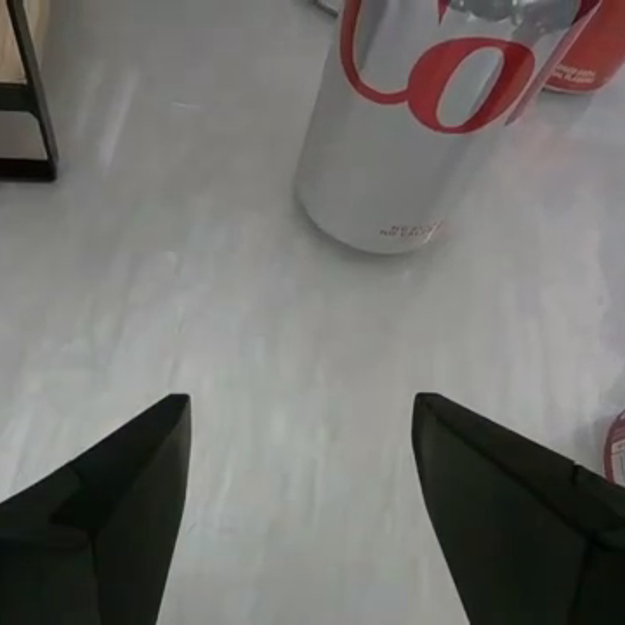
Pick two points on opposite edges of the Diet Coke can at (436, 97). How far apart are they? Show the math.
True size ≈ 5.6 cm
Edge pixels: (338, 29), (496, 139)
Apparent size = √((496 − 338)² + (139 − 29)²) = 193 px
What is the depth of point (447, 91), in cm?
14.7
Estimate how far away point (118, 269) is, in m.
0.206
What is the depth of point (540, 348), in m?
0.215
